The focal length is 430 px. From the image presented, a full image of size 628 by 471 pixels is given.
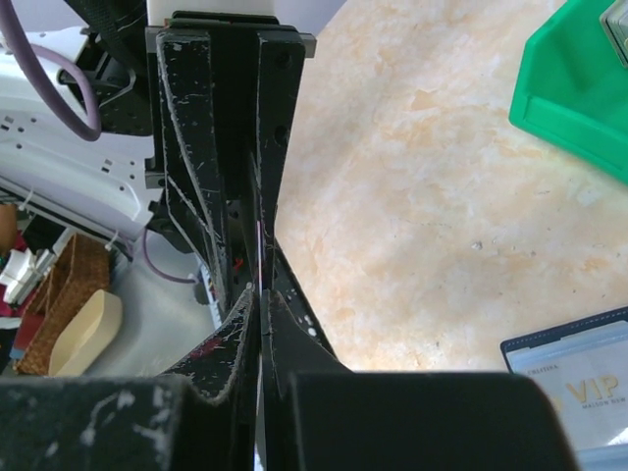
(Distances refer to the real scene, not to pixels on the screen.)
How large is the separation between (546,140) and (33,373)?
938mm

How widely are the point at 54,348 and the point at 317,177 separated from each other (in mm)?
635

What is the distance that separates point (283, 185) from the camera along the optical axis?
60.1 cm

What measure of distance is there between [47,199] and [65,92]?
546 millimetres

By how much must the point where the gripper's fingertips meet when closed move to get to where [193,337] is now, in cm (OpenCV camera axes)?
(-15.0, 12.0, 42.9)

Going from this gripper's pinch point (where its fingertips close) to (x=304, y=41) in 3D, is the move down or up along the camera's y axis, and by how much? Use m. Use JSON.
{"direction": "up", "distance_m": 0.115}

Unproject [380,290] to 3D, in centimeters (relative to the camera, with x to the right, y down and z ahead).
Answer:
(6.3, 5.4, 41.8)

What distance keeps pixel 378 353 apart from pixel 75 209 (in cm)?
67.3

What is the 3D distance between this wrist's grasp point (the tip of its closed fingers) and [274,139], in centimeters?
8.2

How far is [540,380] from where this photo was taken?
291mm

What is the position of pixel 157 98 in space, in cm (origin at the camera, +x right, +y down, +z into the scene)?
(-8.0, -6.9, 20.9)

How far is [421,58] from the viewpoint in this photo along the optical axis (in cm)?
52.5

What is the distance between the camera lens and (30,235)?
37.09 inches

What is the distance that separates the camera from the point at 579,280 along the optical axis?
0.312 meters

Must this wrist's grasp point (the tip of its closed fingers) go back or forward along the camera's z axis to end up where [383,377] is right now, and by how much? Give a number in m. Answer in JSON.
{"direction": "back", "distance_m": 0.113}

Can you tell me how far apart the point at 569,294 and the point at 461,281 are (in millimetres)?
79

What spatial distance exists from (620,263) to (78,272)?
82.5 centimetres

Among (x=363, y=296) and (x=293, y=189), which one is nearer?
(x=363, y=296)

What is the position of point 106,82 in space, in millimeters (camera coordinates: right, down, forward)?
(-143, -105, 279)

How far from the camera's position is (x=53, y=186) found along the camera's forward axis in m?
0.728

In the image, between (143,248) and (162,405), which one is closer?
(162,405)

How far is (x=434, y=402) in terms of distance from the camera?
0.033 meters

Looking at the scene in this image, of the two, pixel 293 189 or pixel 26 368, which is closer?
pixel 293 189

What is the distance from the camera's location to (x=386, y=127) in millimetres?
514

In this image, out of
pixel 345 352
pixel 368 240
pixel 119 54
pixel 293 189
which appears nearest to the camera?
pixel 119 54

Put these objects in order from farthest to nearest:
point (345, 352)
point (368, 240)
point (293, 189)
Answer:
point (293, 189), point (368, 240), point (345, 352)

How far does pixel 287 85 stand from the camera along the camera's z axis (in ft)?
0.627
